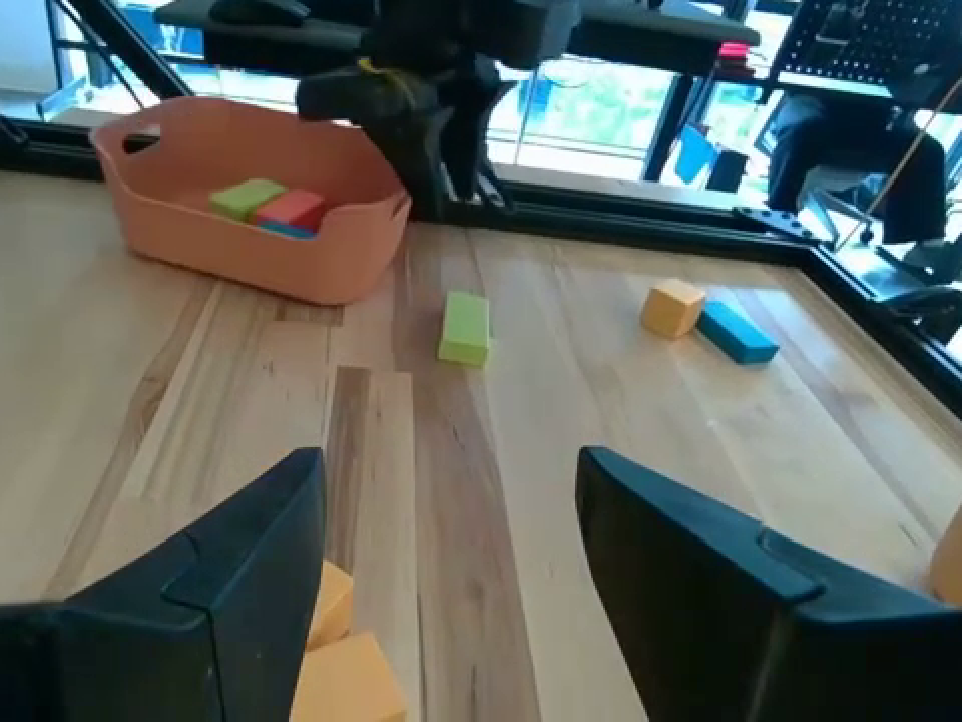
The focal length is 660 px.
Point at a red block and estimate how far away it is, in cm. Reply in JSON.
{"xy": [297, 209], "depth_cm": 46.8}
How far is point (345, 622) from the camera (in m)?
0.232
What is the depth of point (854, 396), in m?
0.432
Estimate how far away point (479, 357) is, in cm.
39.8
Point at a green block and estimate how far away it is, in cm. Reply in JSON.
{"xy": [467, 317], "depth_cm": 41.8}
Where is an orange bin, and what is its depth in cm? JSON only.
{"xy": [231, 141], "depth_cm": 50.3}
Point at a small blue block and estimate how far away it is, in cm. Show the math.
Pixel: (742, 341)
Edge pixels: (703, 311), (767, 360)
Size in pixels = √((767 - 703)² + (360 - 311)²) = 81 px
True size ≈ 5.4 cm
Depth = focal length × true size / size in pixels = 660 × 5.4 / 81 = 44.0 cm
